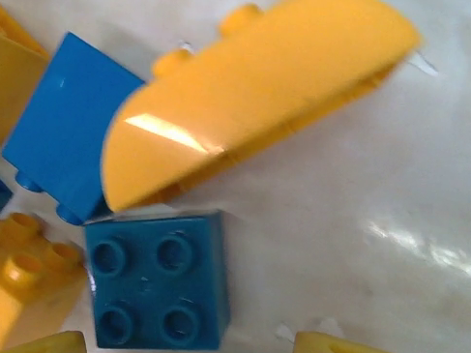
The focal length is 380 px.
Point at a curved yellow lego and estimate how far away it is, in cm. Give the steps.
Position in the image: (255, 87)
Opposite edges: (102, 159), (387, 5)
Apparent size = √((387 - 102)² + (159 - 5)²) = 324 px
True size ≈ 5.8 cm
Depth = focal length × true size / apparent size = 380 × 5.8 / 324 = 6.8 cm
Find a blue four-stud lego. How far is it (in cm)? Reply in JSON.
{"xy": [159, 280], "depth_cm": 9.0}
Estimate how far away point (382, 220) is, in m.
0.094
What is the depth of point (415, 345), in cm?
9.4
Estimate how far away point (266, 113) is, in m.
0.069
